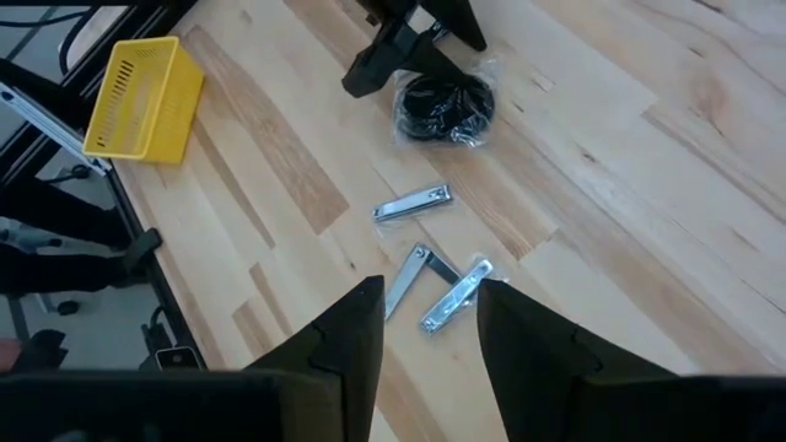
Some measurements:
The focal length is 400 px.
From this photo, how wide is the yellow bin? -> 4.8 inches
